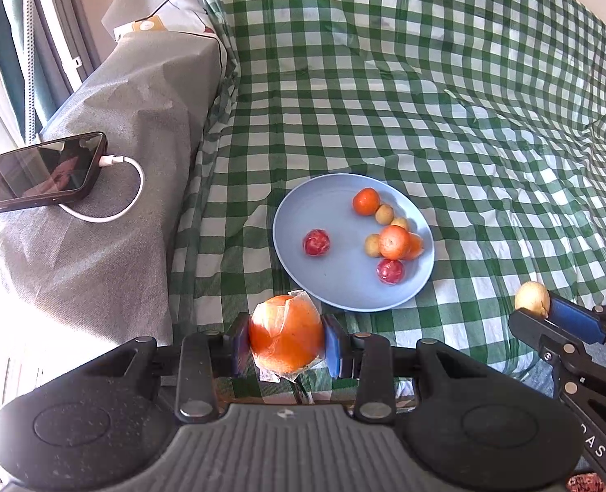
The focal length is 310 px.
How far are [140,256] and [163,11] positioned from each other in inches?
22.72

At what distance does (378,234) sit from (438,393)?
0.300 m

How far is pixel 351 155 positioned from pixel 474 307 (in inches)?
11.60

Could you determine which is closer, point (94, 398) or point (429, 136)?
point (94, 398)

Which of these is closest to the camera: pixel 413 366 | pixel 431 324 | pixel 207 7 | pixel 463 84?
pixel 413 366

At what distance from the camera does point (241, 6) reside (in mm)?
477

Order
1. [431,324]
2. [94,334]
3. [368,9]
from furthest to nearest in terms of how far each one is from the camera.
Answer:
[368,9], [431,324], [94,334]

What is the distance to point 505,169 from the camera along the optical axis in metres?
0.485

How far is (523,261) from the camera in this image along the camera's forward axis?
1.225ft

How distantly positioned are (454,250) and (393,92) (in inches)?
14.85

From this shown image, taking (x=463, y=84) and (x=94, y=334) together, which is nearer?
(x=94, y=334)

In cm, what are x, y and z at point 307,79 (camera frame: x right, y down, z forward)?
(1.3, -34.3, 56.3)

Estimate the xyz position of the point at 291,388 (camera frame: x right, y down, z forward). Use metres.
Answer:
(-0.010, 0.143, 0.281)

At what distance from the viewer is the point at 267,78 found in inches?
22.18

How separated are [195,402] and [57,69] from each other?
872 mm

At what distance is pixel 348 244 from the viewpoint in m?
0.368

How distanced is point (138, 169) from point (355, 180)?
11.06 inches

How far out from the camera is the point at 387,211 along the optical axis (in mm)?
379

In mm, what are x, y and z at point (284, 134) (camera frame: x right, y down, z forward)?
(-29, -183, 481)

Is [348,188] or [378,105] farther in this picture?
[378,105]

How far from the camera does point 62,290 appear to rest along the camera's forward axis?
16.4 centimetres

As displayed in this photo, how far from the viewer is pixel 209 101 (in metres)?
0.453

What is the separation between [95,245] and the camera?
0.648 feet
